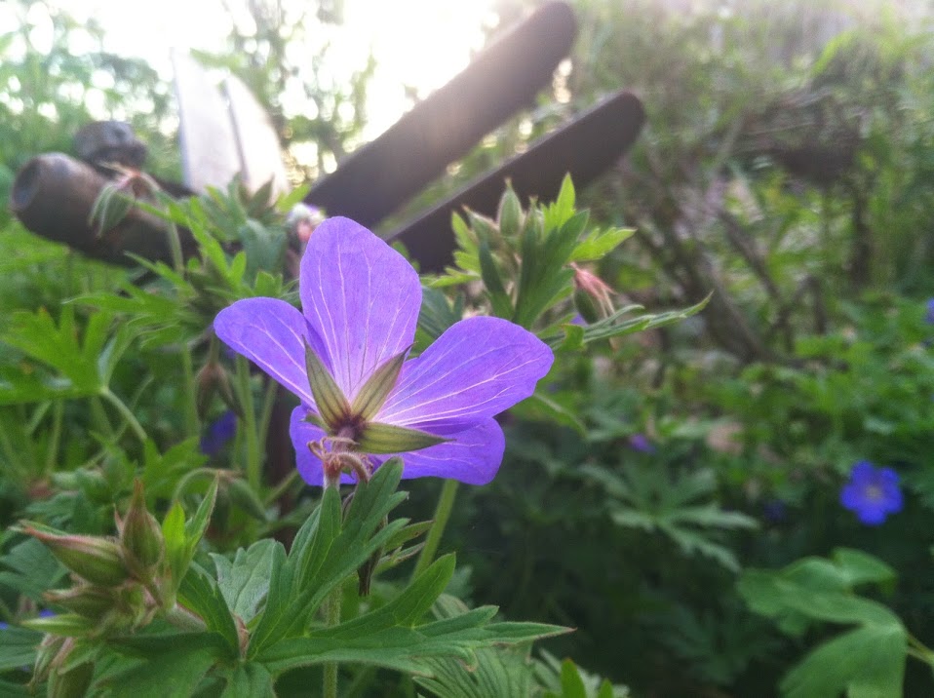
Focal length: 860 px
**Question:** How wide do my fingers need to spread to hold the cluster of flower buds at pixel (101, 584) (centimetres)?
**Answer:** 2.4 cm

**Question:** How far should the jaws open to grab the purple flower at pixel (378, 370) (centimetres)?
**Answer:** 3.9 cm

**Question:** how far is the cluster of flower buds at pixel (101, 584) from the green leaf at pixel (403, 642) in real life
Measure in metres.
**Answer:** 0.037 m

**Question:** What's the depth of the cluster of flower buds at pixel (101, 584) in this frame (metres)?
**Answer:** 0.103 m

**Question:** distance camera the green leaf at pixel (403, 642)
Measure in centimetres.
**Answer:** 10.9 cm

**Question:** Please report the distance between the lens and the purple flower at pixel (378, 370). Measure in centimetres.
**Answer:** 11.5 cm

